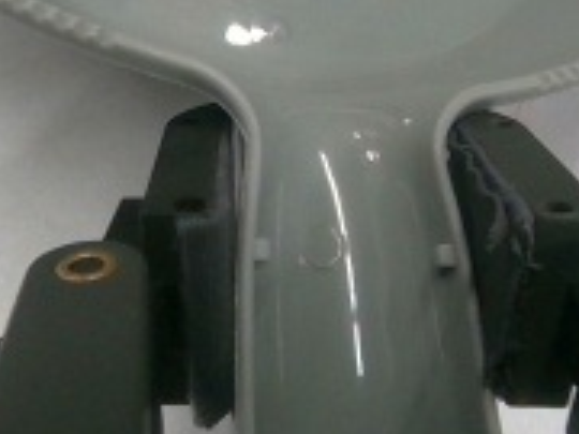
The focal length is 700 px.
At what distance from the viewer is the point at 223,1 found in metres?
0.132

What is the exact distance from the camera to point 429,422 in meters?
0.082

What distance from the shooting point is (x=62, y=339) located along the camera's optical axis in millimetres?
66

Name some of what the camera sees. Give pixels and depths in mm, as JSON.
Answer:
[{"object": "dustpan handle", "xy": [361, 374], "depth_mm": 84}]

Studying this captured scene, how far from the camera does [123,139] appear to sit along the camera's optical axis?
5.59 inches

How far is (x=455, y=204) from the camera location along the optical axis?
3.73 inches

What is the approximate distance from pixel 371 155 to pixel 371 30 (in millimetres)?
47

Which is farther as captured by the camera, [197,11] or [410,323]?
[197,11]

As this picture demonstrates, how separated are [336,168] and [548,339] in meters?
0.036

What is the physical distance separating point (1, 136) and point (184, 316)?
7.7 cm

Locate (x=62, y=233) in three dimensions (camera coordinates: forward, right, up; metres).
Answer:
(0.133, -0.043, -0.003)

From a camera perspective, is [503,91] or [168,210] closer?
[168,210]

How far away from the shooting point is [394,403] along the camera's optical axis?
0.271 feet

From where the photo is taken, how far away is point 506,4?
0.464ft

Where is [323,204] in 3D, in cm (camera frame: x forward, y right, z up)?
(9.5, 0.5, 0.2)

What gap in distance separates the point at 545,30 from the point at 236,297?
8.2 cm

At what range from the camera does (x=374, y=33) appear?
0.136 m

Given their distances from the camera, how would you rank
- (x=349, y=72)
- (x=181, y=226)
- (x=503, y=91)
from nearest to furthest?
1. (x=181, y=226)
2. (x=503, y=91)
3. (x=349, y=72)
